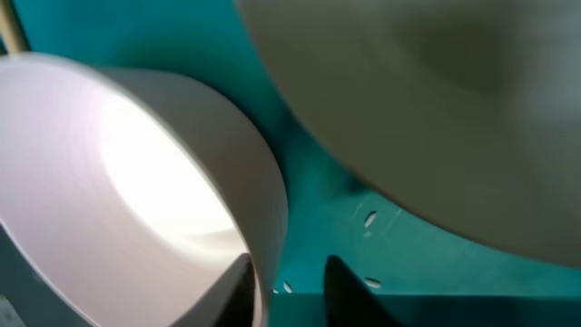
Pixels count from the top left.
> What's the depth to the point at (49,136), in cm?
Approx. 10.9 centimetres.
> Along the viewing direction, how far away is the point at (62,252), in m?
Approx. 0.126 metres.
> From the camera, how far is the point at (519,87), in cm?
Approx. 7.9 centimetres.
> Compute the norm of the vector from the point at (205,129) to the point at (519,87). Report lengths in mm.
Approx. 86 millimetres.
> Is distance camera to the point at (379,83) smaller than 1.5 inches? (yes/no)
No.
